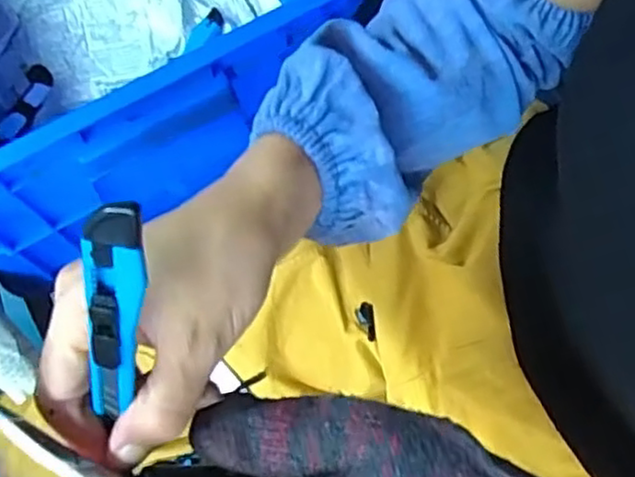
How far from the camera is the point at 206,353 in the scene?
241 mm

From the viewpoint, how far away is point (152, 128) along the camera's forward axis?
16.70 inches

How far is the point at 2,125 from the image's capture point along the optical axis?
1.941 ft

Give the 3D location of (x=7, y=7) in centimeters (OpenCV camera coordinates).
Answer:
(-29.3, -21.8, 64.0)

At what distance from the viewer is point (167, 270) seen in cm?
24.1

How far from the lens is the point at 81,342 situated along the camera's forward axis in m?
0.239

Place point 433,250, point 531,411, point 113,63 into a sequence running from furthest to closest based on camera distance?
point 113,63, point 433,250, point 531,411

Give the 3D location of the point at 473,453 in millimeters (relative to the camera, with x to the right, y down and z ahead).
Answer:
(57, 79, 250)

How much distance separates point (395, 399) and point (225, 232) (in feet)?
0.903

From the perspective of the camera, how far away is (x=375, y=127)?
28.7cm

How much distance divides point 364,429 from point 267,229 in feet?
0.268

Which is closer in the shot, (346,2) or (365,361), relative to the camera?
(346,2)

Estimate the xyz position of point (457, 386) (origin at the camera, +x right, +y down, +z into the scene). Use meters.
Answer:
(0.092, 0.097, 0.447)

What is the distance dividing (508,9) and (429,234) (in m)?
0.176

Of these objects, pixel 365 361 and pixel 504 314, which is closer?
pixel 504 314

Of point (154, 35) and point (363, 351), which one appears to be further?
point (154, 35)

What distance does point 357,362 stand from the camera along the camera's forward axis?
20.13 inches

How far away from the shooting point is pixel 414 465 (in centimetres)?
23.6

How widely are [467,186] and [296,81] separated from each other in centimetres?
22.4

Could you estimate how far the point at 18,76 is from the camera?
61.2cm

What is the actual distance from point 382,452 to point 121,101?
26.5cm

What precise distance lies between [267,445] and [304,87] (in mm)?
147

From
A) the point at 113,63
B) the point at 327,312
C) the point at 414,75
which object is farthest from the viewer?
the point at 113,63
